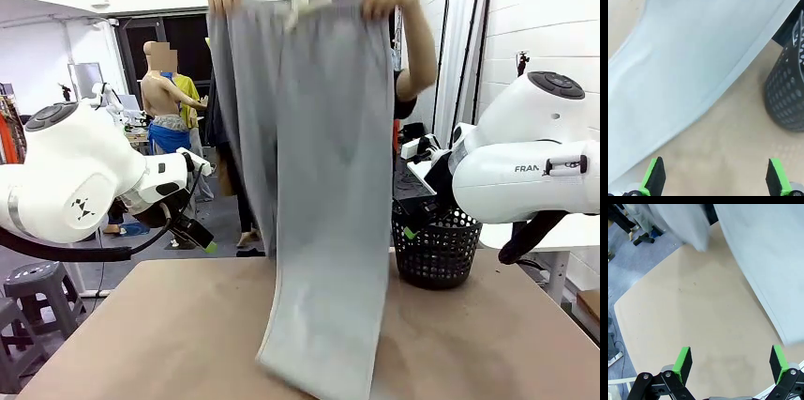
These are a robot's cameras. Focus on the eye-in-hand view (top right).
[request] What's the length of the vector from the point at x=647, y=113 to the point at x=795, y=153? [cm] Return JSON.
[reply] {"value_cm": 39.2}
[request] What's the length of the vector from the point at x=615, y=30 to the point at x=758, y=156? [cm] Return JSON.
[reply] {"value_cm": 54.6}
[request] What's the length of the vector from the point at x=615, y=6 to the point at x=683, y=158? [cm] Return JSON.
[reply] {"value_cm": 54.9}
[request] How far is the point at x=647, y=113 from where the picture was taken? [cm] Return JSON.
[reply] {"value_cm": 42.2}
